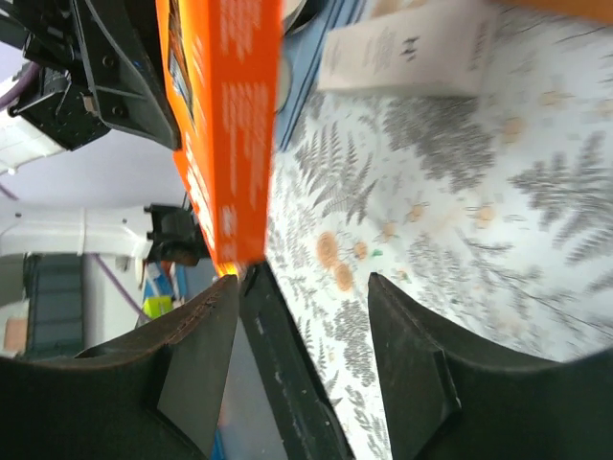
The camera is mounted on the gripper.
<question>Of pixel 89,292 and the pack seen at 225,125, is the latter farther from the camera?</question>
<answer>No.</answer>
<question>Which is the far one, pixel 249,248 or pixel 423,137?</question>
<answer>Pixel 423,137.</answer>
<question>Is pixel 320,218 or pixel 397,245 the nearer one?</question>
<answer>Pixel 397,245.</answer>
